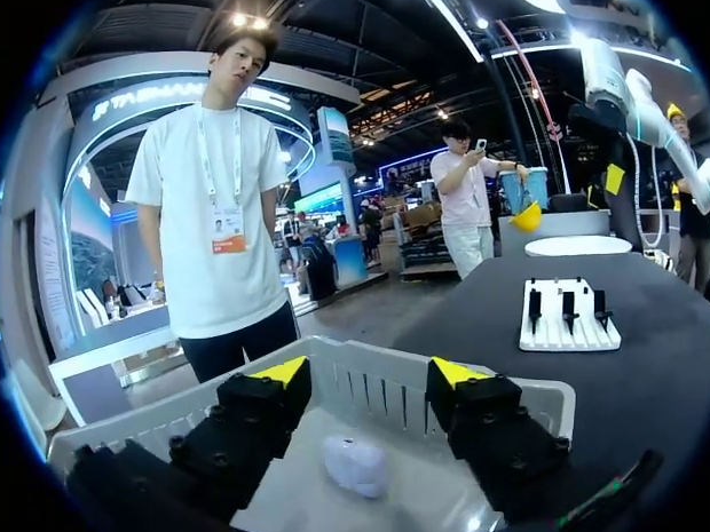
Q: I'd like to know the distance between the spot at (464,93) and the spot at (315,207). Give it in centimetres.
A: 455
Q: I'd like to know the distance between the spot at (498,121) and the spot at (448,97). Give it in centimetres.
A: 144
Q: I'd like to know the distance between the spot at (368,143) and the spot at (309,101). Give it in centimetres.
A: 300
